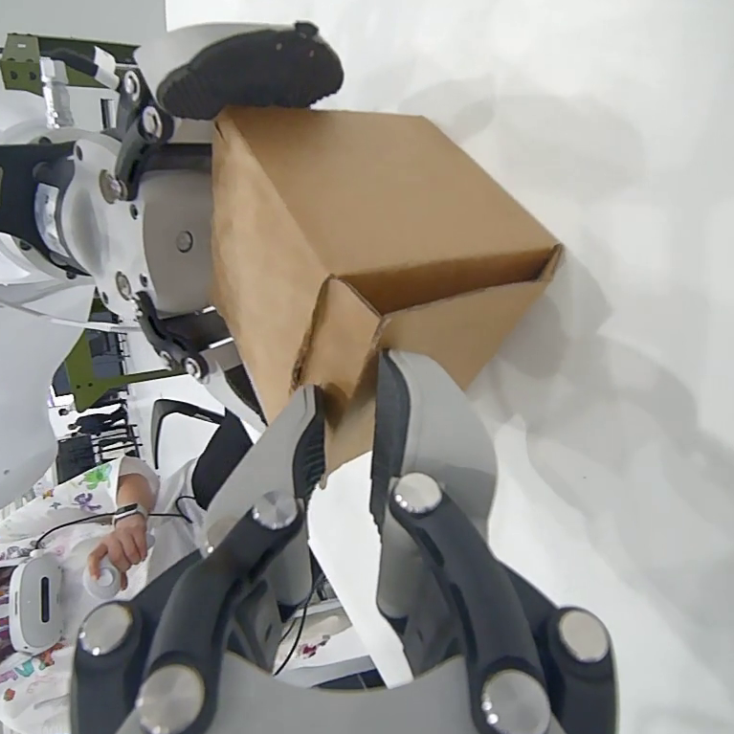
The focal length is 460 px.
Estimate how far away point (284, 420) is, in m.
0.115
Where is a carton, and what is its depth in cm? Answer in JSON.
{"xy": [347, 195], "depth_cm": 12.6}
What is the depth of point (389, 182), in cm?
13.5
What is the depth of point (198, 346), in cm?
19.0
